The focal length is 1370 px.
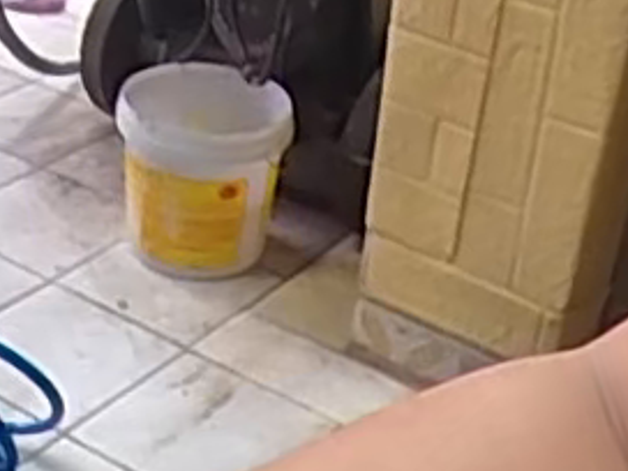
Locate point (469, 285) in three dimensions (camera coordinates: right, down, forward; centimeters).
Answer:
(16.3, 5.2, 144.8)

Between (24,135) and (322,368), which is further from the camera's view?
(24,135)

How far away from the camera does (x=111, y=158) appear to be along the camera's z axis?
1959 mm

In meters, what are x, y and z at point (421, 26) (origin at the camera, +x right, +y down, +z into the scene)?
(0.107, -0.208, 1.365)

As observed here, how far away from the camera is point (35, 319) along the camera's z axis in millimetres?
1550

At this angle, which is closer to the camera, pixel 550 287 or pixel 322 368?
pixel 550 287

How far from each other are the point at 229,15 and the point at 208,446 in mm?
615

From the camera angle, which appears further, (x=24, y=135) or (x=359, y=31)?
(x=24, y=135)

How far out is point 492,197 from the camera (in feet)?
4.590

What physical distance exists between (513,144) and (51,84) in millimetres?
941

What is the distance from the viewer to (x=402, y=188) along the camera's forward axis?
56.86 inches

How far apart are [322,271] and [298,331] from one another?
14.7cm

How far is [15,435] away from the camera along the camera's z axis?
1336 mm

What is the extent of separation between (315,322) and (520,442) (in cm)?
127.5

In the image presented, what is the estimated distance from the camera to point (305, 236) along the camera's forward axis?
5.969 feet

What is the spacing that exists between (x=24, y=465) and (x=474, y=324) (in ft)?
1.608

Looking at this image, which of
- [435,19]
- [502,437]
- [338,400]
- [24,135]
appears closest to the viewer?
[502,437]

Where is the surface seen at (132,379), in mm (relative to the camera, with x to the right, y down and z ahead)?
(-196, 156, 1476)

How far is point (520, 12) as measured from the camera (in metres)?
1.315

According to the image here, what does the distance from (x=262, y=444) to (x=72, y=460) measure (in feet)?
0.631

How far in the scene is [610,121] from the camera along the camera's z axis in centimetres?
129.5

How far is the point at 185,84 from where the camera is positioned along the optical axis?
5.658 ft

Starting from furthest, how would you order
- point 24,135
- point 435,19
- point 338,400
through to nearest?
point 24,135, point 338,400, point 435,19
